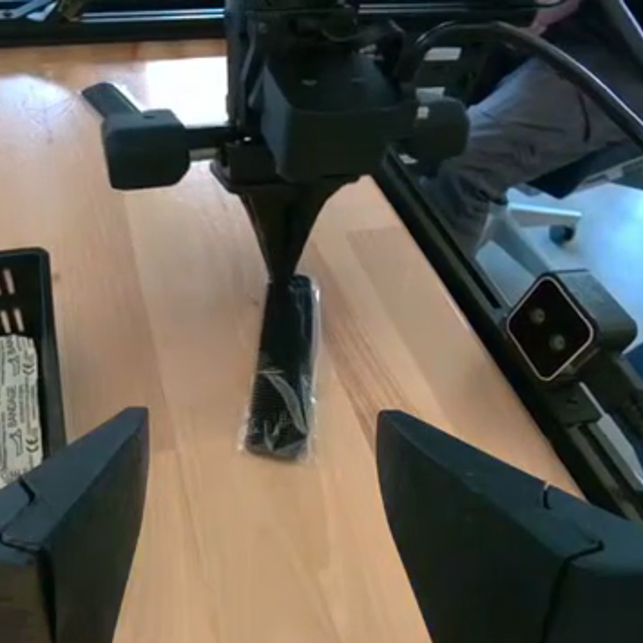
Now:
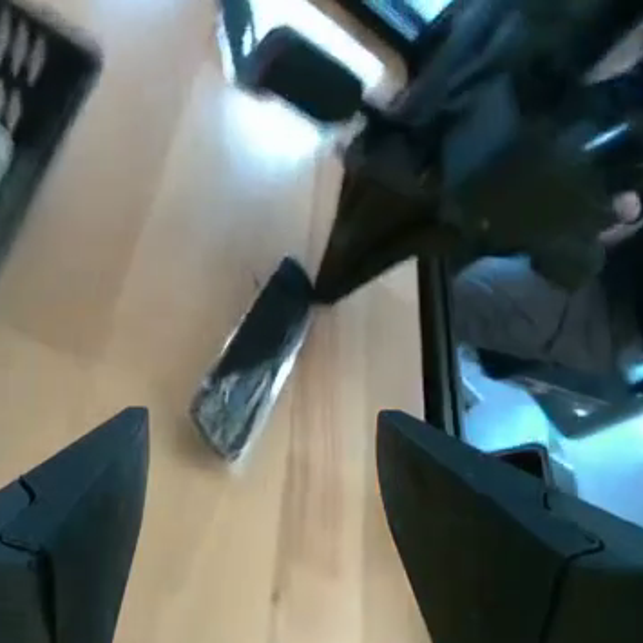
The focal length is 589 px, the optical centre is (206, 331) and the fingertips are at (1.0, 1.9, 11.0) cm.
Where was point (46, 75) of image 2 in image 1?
[17, 280]
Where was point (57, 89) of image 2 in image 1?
[31, 284]
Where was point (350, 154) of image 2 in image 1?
[222, 175]
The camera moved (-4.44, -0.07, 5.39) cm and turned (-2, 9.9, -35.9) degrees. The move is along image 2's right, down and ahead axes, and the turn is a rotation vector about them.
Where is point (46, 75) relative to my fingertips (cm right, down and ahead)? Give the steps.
Same point in image 1: (17, 280)
Lens distortion: small
Corrected for the turn = (17, 280) rotated by (2, -9.9, 35.9) degrees = (-18, 115)
Parallax in x = -18 - 46 = -64 px
Pixels from centre = -18 - 206 = -224 px
Depth = (focal length * move right - pixels from centre * move ahead) / parallax = (589 * (-4.44) - (-224) * 5.39) / (-64) = (-2615.16 - (-1207.36)) / (-64) = -1407.8 / (-64) = 22.0 cm
Right of the camera = (x - centre x) * depth / focal length = (46 - 206) * 22.0 / 589 = -6.0 cm
Down from the camera = (y - centre y) * depth / focal length = (75 - 331) * 22.0 / 589 = -9.6 cm
Offset = (right, down, depth) - fingertips = (-6.0, -9.6, 22.0) - (1.0, 1.9, 11.0) = (-7.0, -11.5, 11.0) cm
Between the fingers? no
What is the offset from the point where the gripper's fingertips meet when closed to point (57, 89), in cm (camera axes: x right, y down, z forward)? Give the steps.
Same point in image 1: (31, 284)
Lens distortion: small
Corrected for the turn = (31, 284) rotated by (2, -9.9, 35.9) degrees = (-8, 128)
Parallax in x = -8 - 57 = -65 px
Pixels from centre = -8 - 206 = -214 px
Depth = (focal length * move right - pixels from centre * move ahead) / parallax = (589 * (-4.44) - (-214) * 5.39) / (-65) = (-2615.16 - (-1153.46)) / (-65) = -1461.7 / (-65) = 22.5 cm
Right of the camera = (x - centre x) * depth / focal length = (57 - 206) * 22.5 / 589 = -5.7 cm
Down from the camera = (y - centre y) * depth / focal length = (89 - 331) * 22.5 / 589 = -9.2 cm
Offset = (right, down, depth) - fingertips = (-5.7, -9.2, 22.5) - (1.0, 1.9, 11.0) = (-6.7, -11.1, 11.5) cm
Between the fingers? no
